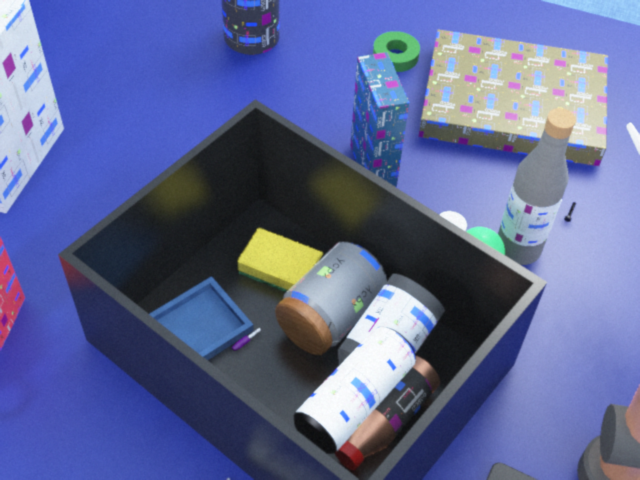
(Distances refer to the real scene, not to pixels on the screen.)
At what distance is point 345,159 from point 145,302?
29.9cm

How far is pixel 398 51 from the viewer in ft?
4.587

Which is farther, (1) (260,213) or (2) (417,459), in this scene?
(1) (260,213)

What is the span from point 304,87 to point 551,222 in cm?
43.3

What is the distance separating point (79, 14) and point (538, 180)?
781 mm

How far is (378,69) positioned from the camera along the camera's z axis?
44.69 inches

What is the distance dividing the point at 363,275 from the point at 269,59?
1.541 feet

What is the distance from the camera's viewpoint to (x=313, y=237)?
1.175 meters

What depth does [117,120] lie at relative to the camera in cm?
129.3

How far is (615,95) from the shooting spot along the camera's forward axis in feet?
4.443

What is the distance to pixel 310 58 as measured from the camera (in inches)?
54.44

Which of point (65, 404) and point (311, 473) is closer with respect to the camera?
point (311, 473)

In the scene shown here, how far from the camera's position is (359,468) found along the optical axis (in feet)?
3.244

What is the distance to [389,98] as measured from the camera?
110.5cm

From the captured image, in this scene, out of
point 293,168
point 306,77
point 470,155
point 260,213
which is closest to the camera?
point 293,168

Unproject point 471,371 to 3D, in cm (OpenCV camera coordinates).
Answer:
(14.4, 12.5, 87.4)

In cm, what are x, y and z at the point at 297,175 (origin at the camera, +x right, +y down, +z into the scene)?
(-2.7, -7.8, 111.1)
